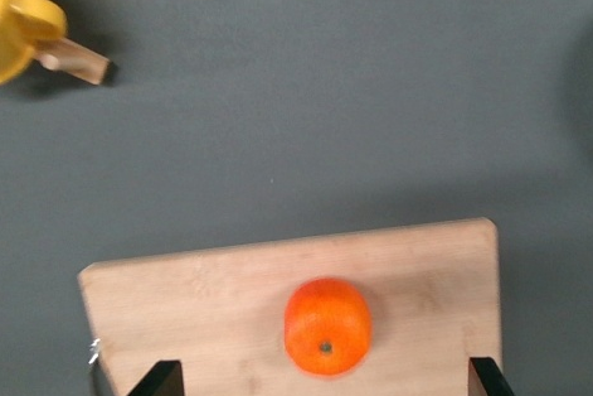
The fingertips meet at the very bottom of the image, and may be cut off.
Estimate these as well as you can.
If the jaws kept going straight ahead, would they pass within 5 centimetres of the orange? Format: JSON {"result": true}
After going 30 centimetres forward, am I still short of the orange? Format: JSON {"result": false}
